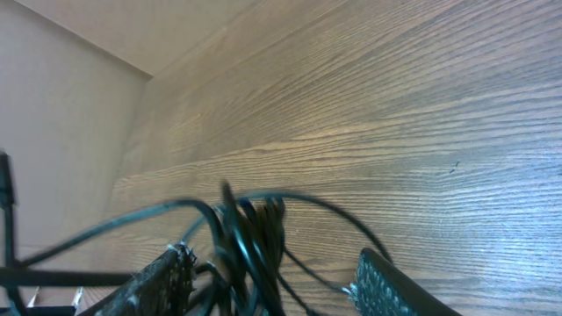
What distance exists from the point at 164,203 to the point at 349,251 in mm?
467

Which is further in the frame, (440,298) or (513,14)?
(513,14)

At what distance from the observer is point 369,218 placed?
11.90 inches

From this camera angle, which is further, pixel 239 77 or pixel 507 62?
pixel 239 77

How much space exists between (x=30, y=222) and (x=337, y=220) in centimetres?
88.3

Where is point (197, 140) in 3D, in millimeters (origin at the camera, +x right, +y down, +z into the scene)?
(-178, -34, 624)

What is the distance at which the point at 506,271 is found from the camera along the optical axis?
8.47 inches

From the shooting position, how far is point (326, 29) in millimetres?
448

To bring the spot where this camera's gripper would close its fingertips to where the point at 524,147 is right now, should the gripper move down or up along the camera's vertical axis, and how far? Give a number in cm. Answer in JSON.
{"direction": "up", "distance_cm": 4.3}

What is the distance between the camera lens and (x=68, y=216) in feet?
2.741

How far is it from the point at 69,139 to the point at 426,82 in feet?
3.209

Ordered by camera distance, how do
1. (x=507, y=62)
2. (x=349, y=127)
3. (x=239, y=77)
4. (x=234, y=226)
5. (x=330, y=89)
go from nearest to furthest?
(x=234, y=226)
(x=507, y=62)
(x=349, y=127)
(x=330, y=89)
(x=239, y=77)

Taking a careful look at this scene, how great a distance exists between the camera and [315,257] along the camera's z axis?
33.1cm

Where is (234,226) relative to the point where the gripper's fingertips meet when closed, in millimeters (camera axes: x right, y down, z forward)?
(-20, -4, 34)

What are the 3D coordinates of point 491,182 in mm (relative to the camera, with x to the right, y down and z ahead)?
(179, 22, 239)

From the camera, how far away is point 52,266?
786 millimetres

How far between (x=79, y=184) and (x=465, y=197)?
995mm

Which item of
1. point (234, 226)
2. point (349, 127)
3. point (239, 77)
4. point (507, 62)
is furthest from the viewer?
point (239, 77)

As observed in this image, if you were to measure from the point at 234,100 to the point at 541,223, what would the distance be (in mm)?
483

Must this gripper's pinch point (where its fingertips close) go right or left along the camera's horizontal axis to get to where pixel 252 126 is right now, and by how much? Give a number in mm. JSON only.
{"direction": "left", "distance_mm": 45}

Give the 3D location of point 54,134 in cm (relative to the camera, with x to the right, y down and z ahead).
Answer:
(-66.9, -6.5, 84.2)

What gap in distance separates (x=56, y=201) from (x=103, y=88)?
1.262ft

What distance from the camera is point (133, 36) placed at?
2.724 feet

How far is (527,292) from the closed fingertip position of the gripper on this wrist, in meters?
0.219

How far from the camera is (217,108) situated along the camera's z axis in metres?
0.611

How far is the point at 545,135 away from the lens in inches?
8.84

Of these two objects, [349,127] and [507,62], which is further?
[349,127]
